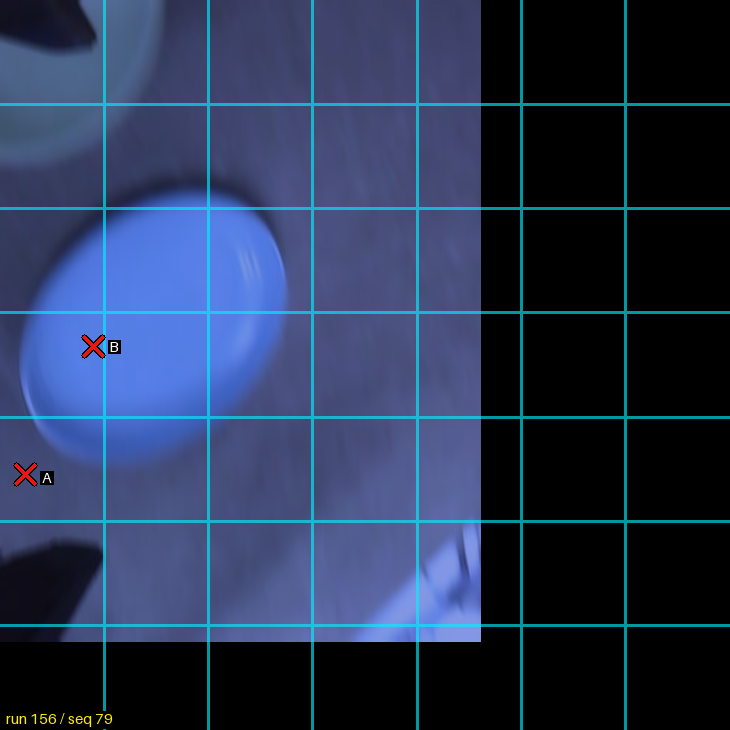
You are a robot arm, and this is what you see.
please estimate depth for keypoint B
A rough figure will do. 45 cm
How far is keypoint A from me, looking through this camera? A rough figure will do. 47 cm
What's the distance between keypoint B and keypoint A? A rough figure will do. 11 cm
